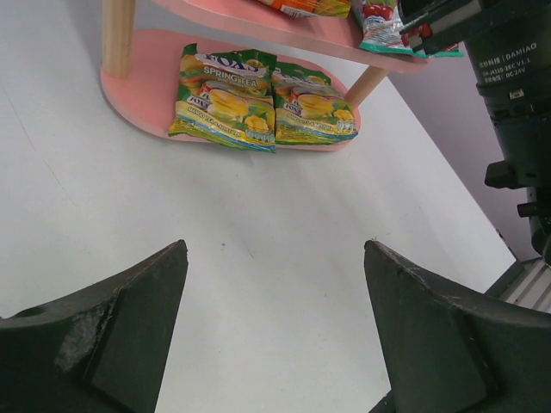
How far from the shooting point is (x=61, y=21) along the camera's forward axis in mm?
431

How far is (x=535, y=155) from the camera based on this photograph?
0.206 meters

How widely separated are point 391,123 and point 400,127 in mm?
25

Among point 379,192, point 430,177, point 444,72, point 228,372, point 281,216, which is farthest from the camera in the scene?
point 444,72

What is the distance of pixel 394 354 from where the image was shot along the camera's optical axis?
4.39 inches

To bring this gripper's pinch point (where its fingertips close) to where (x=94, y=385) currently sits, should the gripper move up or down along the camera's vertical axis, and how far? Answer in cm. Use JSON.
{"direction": "down", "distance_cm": 2.2}

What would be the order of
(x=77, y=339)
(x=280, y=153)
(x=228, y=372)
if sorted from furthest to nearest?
(x=280, y=153) → (x=228, y=372) → (x=77, y=339)

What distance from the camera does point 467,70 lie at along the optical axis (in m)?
0.663

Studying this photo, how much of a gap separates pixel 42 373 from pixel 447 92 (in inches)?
31.73

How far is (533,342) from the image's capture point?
51mm

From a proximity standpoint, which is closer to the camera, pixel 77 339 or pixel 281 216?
pixel 77 339

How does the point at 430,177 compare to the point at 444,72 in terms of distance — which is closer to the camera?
the point at 430,177

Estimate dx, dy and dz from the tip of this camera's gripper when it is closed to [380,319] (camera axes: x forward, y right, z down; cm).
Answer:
(-2.2, 4.0, 2.4)

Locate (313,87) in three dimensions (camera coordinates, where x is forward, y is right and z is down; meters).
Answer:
(0.497, 0.052, -0.181)

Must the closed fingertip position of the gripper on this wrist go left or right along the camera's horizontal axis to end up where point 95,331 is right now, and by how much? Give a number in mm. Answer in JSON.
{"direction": "left", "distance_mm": 40}

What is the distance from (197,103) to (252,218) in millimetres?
154

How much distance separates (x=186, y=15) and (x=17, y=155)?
228 mm

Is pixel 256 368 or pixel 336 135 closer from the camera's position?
pixel 256 368

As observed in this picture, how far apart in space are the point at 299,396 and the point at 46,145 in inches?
14.94

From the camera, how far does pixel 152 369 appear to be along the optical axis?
4.29 inches

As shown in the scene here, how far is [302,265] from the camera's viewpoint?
0.428 m

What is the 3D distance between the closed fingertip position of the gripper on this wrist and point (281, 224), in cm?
29.1

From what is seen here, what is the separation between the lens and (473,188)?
0.716 metres

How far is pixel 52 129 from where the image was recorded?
0.367m

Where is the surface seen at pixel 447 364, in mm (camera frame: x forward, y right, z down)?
(77, 39, 36)

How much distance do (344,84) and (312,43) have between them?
1.129 ft

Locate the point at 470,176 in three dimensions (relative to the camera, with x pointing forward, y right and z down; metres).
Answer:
(0.717, 0.412, -0.070)
